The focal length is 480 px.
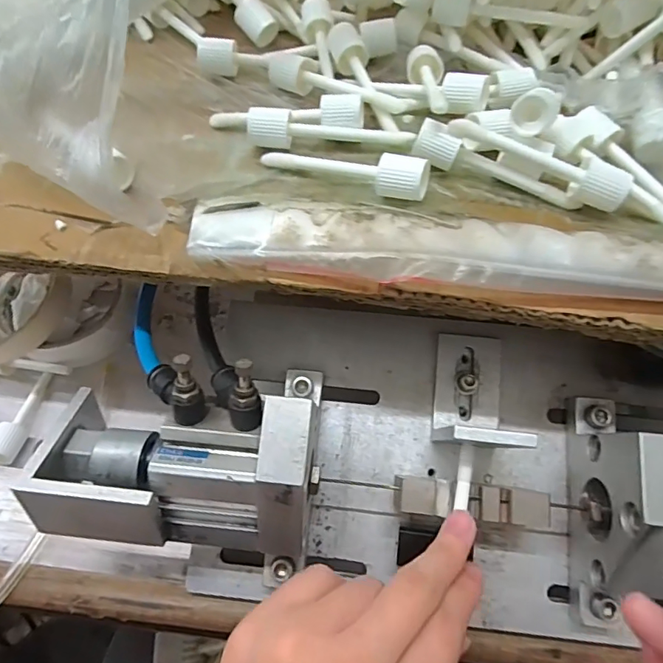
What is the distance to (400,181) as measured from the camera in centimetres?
20.7

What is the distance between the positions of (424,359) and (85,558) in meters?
0.22

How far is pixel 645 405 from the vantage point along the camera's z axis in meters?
0.26

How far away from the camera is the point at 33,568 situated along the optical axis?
26.3 cm

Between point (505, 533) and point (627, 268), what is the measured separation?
148mm

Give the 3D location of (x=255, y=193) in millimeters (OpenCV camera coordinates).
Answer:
(-37, -67, 231)

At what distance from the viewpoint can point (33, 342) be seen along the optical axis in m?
0.31

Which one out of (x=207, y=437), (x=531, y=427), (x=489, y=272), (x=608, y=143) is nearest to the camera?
(x=489, y=272)

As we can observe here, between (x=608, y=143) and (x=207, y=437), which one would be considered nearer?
(x=207, y=437)

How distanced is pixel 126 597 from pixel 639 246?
296 mm

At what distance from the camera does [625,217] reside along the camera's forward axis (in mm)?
226

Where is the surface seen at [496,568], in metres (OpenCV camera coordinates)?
(0.086, 0.123, 0.247)

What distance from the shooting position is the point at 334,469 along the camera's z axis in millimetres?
262

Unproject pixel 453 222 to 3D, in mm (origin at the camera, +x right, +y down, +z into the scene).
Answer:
(51, -46, 200)

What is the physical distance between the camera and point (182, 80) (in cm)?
28.0

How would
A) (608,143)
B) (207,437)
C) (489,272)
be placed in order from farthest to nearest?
1. (608,143)
2. (207,437)
3. (489,272)

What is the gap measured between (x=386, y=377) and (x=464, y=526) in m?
0.09

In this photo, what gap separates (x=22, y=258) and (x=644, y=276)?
26.6 cm

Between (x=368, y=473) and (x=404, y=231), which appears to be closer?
(x=404, y=231)

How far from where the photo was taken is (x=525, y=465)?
0.26 meters

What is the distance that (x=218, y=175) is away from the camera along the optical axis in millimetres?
235

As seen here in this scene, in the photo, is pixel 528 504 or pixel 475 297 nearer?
pixel 475 297

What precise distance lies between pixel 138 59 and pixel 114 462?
0.24m
